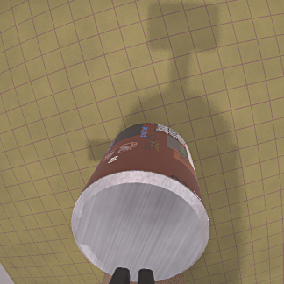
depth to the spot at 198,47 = 20.3 centimeters
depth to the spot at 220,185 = 23.6 centimeters
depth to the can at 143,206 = 12.4 centimeters
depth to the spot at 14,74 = 22.1 centimeters
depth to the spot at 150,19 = 19.9 centimeters
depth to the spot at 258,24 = 19.2 centimeters
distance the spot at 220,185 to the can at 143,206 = 13.4 centimeters
